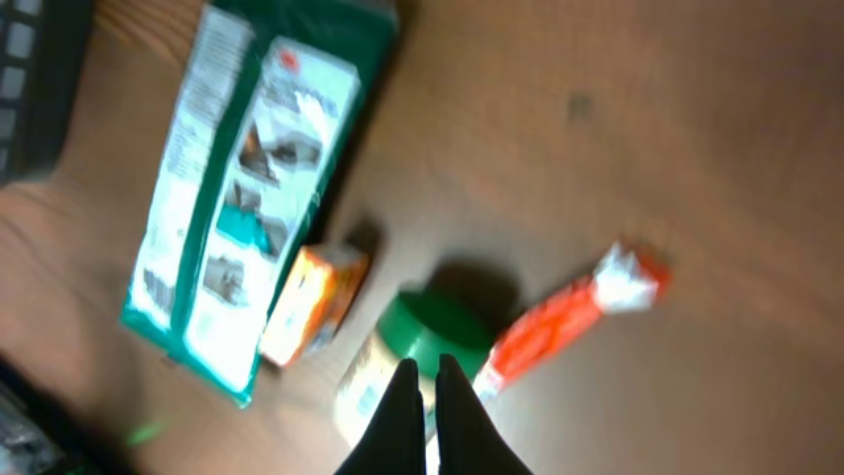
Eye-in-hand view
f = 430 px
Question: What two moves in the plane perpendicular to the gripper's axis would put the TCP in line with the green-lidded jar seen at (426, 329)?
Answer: The in-plane displacement from the gripper axis to the green-lidded jar seen at (426, 329) amounts to 0.2 in right and 2.8 in down.

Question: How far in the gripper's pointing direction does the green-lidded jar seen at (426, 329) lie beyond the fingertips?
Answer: In the pointing direction, the distance still to close between the jaws and the green-lidded jar seen at (426, 329) is 4.6 in.

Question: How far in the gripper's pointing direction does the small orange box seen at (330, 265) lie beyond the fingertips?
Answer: In the pointing direction, the distance still to close between the jaws and the small orange box seen at (330, 265) is 6.4 in.

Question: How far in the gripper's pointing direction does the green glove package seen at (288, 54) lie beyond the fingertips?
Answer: In the pointing direction, the distance still to close between the jaws and the green glove package seen at (288, 54) is 8.7 in.

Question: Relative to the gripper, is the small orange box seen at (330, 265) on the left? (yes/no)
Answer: yes

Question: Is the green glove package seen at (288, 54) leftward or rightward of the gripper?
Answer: Relative to my fingers, the green glove package seen at (288, 54) is on my left.

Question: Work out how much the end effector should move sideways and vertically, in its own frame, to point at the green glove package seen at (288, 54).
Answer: The sideways and vertical offset from the gripper's axis to the green glove package seen at (288, 54) is 3.3 in left and 2.5 in up.

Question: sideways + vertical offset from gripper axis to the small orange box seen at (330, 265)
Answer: In the gripper's own frame, pointing the fingers straight at the small orange box seen at (330, 265) calls for a shift of 2.2 in left and 2.2 in down.

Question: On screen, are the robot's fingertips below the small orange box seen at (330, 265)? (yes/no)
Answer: Yes.

